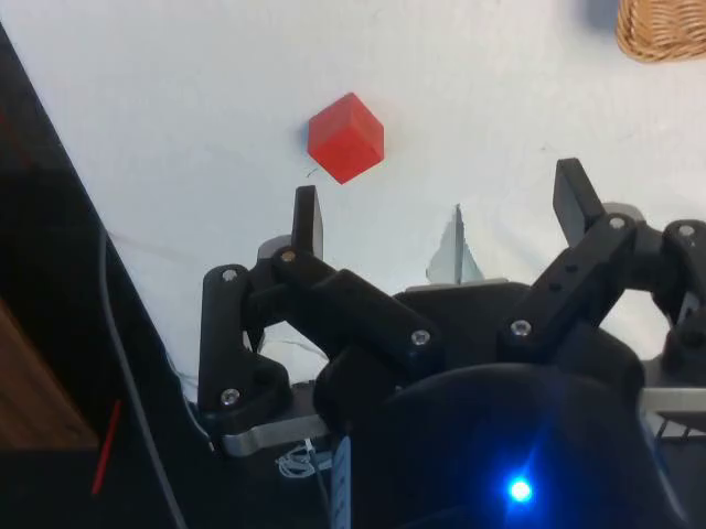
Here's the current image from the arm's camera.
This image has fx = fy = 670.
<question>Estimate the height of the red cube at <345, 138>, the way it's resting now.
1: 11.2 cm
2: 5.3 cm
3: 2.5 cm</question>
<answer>2</answer>
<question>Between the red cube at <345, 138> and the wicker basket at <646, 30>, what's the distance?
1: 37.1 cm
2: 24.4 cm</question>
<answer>2</answer>
